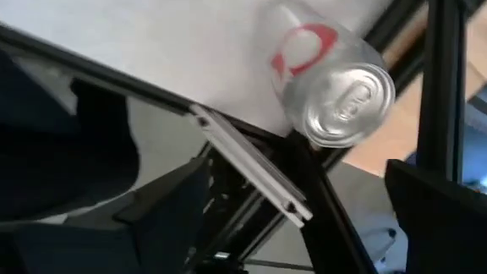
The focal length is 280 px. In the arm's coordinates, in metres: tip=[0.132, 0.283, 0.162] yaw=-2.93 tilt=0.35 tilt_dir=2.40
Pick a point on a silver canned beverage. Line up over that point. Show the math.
Silver canned beverage: at (331, 79)
Spot straight below the gripper: (247, 28)
Gap right in the image ≈ 0.029 m
Gap up in the image ≈ 0.012 m (as if seen from straight overhead; perspective puts the point's pixel below the landing spot)
Image right, in the arm's axes = (cos(yaw), sin(yaw)) = (cos(-2.93), sin(-2.93)) = (-0.978, -0.210)
Image up, in the arm's axes = (-sin(yaw), cos(yaw)) = (0.210, -0.978)
Move = gap right × image right + gap up × image up = 0.029 × (-0.978, -0.210) + 0.012 × (0.210, -0.978) = (-0.026, -0.018) m
Target = tip + move = (0.132, 0.283) + (-0.026, -0.018) = (0.106, 0.265) m
Length of the move = √((-0.026)² + (-0.018)²) = 0.032 m
Already lined up (within 0.02 m)? 0.032 ≥ 0.02, so no
